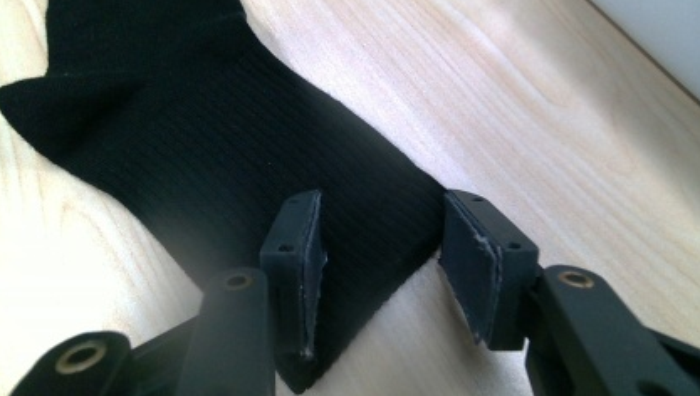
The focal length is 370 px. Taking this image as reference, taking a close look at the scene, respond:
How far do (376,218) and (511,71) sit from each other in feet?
0.271

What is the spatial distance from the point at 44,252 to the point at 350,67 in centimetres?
12.3

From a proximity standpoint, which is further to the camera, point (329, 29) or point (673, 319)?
point (329, 29)

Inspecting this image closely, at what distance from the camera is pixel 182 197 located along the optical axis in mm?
101

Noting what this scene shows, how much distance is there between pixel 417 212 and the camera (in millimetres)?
96

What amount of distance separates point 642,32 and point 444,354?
133 millimetres

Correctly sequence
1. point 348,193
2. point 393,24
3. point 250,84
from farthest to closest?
1. point 393,24
2. point 250,84
3. point 348,193

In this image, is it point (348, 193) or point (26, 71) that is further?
point (26, 71)

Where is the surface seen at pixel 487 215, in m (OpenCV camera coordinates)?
(0.031, 0.004, 0.081)

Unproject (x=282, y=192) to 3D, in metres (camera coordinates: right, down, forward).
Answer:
(-0.018, -0.002, 0.100)

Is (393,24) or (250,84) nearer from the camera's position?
(250,84)

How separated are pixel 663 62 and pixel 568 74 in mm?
32

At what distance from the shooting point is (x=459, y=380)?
0.102 meters

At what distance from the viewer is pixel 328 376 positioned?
9.3 cm

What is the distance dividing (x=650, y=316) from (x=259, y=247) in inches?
4.42

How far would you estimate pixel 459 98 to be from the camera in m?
0.130

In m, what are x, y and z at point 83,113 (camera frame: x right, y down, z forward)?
(-0.087, -0.028, 0.117)

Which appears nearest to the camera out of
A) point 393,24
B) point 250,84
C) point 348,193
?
point 348,193

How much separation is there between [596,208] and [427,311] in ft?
0.207

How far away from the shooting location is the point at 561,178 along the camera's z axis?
0.389ft

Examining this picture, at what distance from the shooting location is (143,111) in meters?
0.118

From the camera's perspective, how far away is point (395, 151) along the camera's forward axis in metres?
0.105

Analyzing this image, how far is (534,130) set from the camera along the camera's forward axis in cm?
12.5
